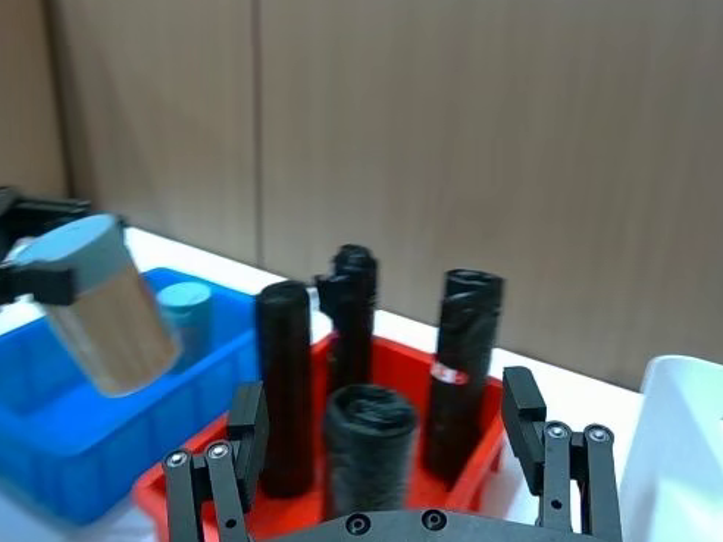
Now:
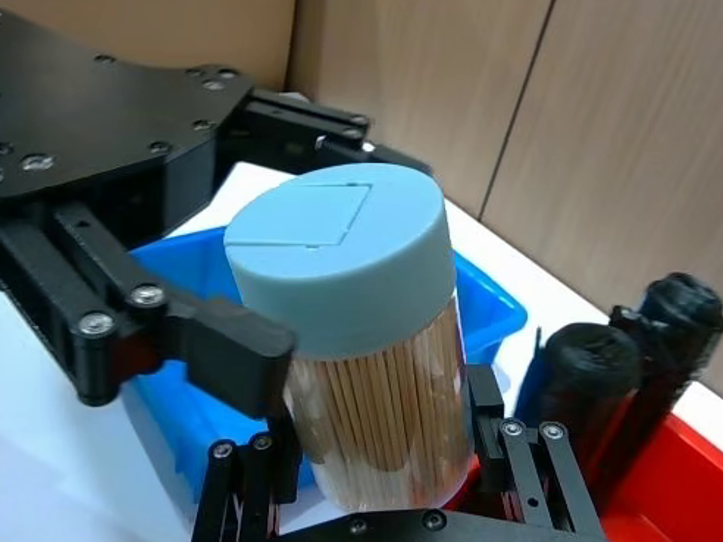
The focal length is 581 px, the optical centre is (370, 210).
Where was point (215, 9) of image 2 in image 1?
out of view
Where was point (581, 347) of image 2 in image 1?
[273, 294]
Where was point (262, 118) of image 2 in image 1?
[28, 210]
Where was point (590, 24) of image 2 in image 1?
[285, 107]
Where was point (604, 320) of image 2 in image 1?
hidden
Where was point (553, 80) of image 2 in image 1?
[275, 151]
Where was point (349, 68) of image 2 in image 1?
[123, 184]
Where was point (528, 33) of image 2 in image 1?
[248, 122]
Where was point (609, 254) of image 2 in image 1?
hidden
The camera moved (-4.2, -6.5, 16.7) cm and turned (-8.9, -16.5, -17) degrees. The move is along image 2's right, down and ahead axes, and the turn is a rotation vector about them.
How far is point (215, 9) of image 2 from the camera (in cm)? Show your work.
Same point in image 1: out of view, so can't triangulate
Estimated depth ≈ 75.1 cm
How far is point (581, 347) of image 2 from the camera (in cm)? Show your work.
Same point in image 1: (273, 294)
Lens distortion: small
Without the rotation = (273, 294) rotated by (8.9, 16.5, 17) degrees = (433, 197)
Shift in y = 197 - 347 = -150 px
Pixels from centre = 197 - 210 = -13 px
Depth = (focal length * move down - pixels from centre * move ahead) / shift = (581 * (-6.5) - (-13) * 16.7) / (-150) = (-3776.5 - (-217.1)) / (-150) = -3559.4 / (-150) = 23.7 cm
